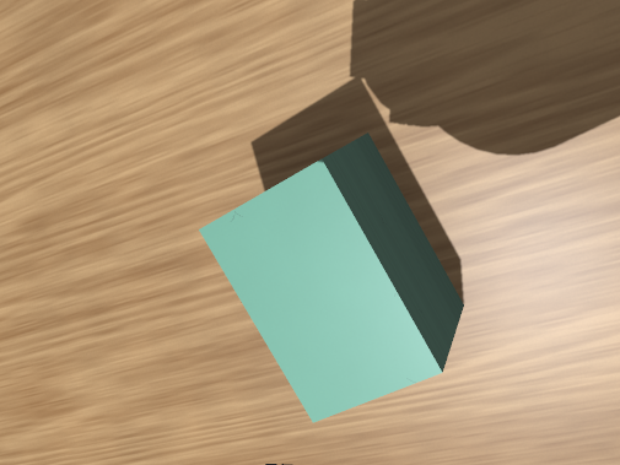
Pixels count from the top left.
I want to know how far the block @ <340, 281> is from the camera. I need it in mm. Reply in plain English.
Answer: That's 241 mm.
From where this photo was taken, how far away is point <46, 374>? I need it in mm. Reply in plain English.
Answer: It's 383 mm away.
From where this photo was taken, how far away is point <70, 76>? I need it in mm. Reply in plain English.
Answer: Close to 328 mm.
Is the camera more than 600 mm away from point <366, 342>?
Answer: No.
